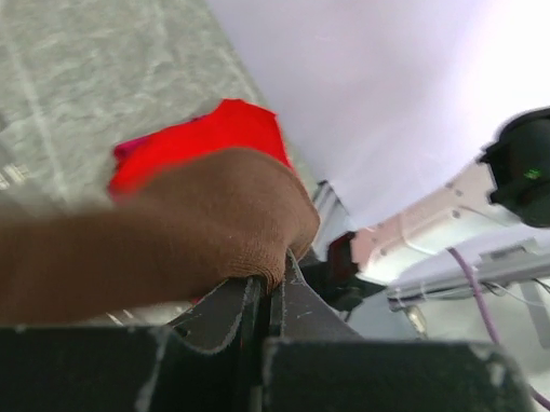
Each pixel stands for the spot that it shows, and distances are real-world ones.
Point (376, 271) lies at a distance from point (412, 26) of about 407mm.
A straight line from point (163, 33) to point (179, 118) would be 136mm long.
From point (365, 194) to point (91, 128) it is 546mm.
Point (412, 26) and point (365, 194) differ in depth, and the closer of them is point (412, 26).
The estimated depth of point (179, 118) from the camera is 571mm.
The estimated depth of point (91, 128) from the camera is 454mm.
Measured from the camera, point (163, 33) is 605mm away.
The distance between the lens and point (451, 278) is 843mm.
